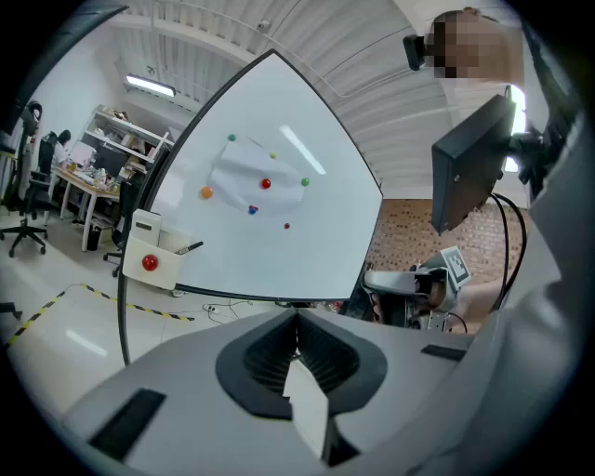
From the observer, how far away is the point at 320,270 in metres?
0.729

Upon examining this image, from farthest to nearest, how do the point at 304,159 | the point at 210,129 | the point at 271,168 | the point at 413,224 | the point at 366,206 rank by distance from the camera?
the point at 413,224
the point at 366,206
the point at 304,159
the point at 271,168
the point at 210,129

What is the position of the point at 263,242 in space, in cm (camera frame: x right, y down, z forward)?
(-11.9, 2.5, 47.3)

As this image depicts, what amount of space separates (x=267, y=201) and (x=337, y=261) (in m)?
0.585

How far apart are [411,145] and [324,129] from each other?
2.147 metres

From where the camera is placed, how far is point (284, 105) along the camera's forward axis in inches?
16.73

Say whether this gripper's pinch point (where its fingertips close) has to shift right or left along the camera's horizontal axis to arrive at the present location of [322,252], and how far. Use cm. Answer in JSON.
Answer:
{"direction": "right", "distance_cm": 11.5}

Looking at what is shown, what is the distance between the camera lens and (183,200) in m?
0.292

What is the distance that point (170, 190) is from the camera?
26.6cm

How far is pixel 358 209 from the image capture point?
88.6 cm

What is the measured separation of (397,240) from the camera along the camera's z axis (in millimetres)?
2201

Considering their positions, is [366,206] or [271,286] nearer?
[271,286]

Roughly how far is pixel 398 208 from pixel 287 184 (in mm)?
2741

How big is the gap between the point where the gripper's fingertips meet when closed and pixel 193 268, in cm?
37.7

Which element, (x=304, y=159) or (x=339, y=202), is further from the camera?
(x=339, y=202)

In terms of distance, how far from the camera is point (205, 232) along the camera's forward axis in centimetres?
34.5

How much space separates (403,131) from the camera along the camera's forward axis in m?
1.471

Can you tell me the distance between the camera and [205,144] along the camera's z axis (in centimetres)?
29.4

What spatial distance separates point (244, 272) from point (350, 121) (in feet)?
8.253

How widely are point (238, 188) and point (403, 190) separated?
10.220 feet

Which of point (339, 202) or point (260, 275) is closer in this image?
point (260, 275)

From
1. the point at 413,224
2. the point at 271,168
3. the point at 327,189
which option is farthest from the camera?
the point at 413,224

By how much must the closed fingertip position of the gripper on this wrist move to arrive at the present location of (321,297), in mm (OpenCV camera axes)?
(130, 326, 684)

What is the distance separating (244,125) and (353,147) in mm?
680

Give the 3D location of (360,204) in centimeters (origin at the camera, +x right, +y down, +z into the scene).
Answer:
(42.0, -20.4, 89.3)

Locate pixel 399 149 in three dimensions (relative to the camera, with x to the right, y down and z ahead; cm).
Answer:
(169.1, -144.0, 182.2)

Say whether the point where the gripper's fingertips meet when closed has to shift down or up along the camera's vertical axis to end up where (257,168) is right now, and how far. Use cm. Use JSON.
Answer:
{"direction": "up", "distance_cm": 25.7}
